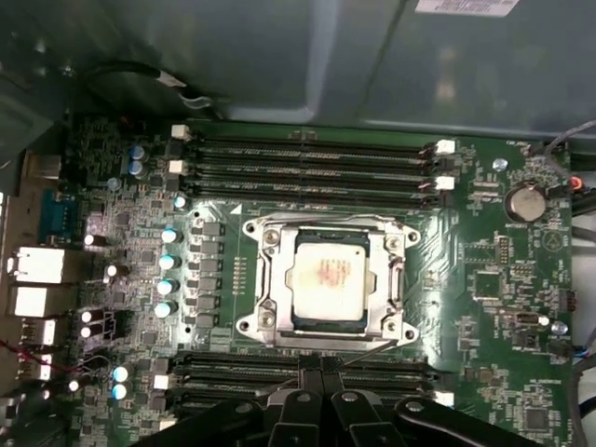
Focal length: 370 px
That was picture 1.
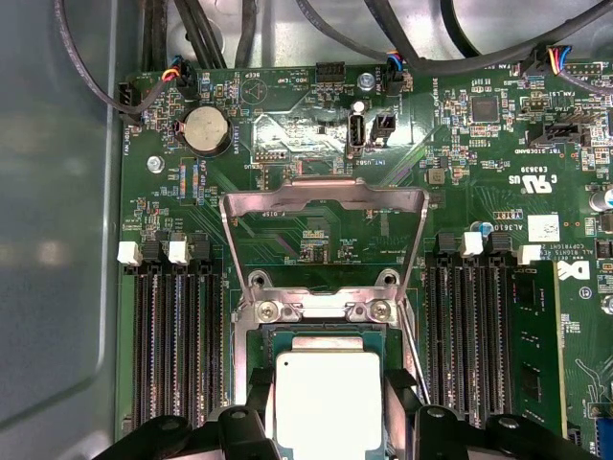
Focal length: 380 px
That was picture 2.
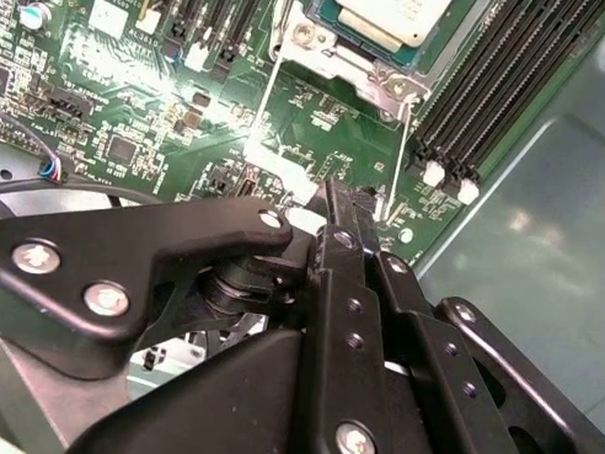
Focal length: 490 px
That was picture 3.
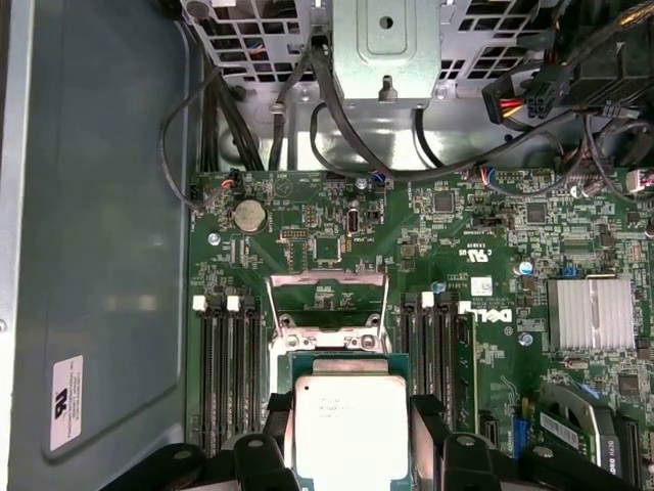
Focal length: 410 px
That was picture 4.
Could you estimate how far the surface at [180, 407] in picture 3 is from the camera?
approx. 64mm
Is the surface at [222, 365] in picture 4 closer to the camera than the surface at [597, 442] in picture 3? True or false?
false
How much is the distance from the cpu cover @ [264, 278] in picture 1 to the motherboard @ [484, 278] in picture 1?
approx. 128mm
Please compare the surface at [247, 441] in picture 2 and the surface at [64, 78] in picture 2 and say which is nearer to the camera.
the surface at [247, 441] in picture 2
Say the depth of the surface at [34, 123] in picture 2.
approx. 121mm
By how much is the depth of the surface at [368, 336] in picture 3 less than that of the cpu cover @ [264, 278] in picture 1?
119mm
